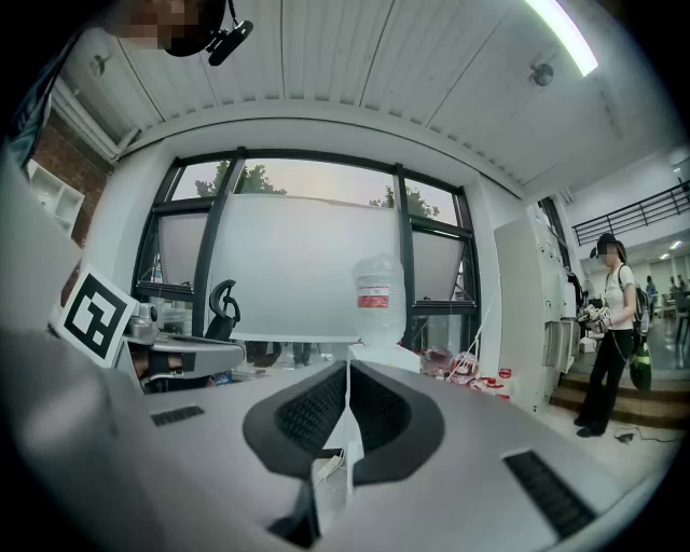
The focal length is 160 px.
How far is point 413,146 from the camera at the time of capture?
53.17 inches

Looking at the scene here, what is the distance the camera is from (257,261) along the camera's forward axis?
123.4 centimetres

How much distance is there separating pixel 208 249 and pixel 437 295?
215.9 cm

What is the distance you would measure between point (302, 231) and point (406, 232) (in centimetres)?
94.6

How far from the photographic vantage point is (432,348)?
61.19 inches

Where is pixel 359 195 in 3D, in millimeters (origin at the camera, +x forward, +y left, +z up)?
(1510, -115, 828)

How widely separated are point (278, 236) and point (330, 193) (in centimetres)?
64.6

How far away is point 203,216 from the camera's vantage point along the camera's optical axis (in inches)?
46.25

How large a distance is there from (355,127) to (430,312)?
6.127ft

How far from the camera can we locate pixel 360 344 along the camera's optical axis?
0.84 meters

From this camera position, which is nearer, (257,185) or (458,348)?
(257,185)

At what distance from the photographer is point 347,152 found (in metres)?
1.48

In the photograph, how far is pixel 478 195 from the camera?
1.49 metres

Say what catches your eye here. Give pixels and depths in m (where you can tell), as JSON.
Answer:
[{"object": "person", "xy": [609, 333]}, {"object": "dispenser", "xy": [377, 350], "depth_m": 0.734}]

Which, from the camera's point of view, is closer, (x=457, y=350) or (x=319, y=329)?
(x=319, y=329)

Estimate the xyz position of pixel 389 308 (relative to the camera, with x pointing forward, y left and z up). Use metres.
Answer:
(0.728, -0.192, -0.137)

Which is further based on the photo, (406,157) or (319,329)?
(406,157)

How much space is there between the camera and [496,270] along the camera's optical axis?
1.28 meters
